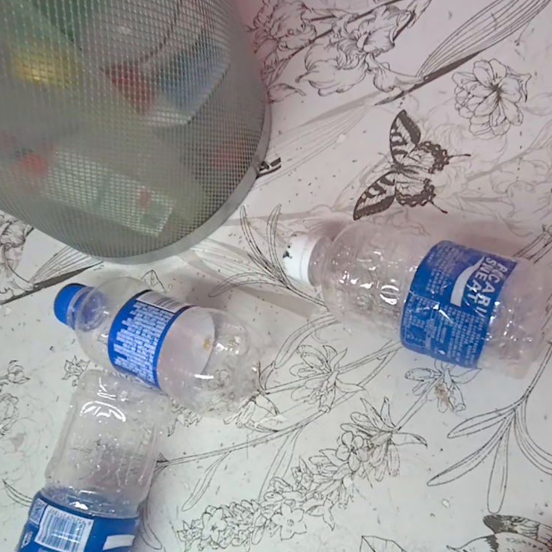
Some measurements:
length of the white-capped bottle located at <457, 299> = 16.3 cm
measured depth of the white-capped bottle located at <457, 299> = 27.3 cm
